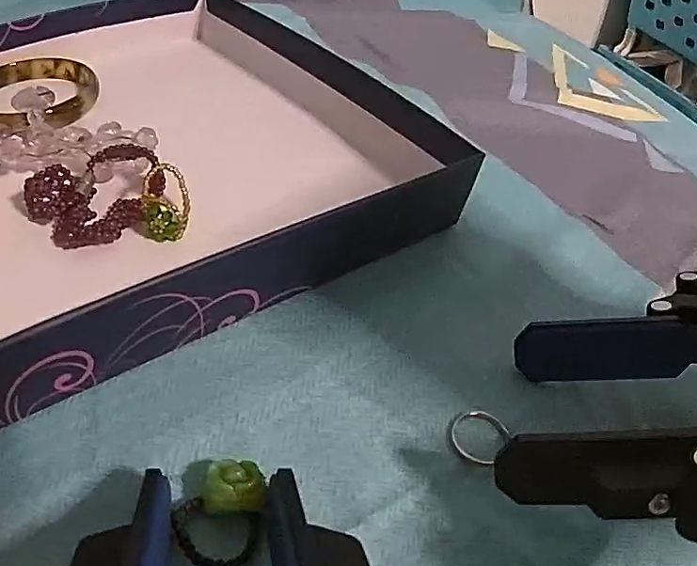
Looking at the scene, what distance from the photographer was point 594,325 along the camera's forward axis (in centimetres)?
16.2

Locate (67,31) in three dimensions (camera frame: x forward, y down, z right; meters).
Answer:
(0.238, -0.127, -0.128)

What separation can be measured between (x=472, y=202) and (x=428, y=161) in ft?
0.10

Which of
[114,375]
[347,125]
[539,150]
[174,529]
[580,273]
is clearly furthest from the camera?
[539,150]

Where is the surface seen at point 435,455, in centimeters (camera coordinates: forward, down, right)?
(14.6, 4.4, 2.4)

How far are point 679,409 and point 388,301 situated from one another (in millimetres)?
117

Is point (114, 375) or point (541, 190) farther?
point (541, 190)

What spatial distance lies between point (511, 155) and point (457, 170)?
9.9 centimetres

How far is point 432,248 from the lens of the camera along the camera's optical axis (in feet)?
0.67

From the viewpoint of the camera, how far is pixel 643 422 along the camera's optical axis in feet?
0.57

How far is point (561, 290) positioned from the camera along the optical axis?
0.21 metres

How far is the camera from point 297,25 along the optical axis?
1.053 feet

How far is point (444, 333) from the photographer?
178 mm

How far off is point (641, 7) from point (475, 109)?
2.231ft

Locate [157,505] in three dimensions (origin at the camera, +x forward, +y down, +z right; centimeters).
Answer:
(9.9, 4.2, -3.5)

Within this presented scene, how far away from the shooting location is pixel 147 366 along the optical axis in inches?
5.62

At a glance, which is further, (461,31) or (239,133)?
(461,31)

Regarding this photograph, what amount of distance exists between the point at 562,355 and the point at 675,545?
2.76 inches

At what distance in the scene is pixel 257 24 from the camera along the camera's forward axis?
0.26 meters

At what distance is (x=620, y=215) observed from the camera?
26.4 cm

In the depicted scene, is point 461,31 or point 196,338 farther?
point 461,31

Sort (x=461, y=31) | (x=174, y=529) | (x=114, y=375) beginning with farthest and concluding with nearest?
(x=461, y=31), (x=114, y=375), (x=174, y=529)

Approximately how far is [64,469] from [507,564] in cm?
11.1
